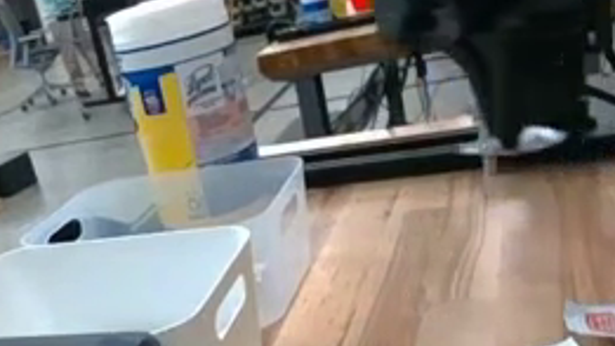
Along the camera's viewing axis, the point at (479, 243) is 0.598 m out.
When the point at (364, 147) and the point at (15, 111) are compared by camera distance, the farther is the point at (15, 111).
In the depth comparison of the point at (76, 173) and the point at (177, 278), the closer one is the point at (177, 278).
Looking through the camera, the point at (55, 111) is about 5.675 m away.
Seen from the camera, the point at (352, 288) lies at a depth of 0.565 m.
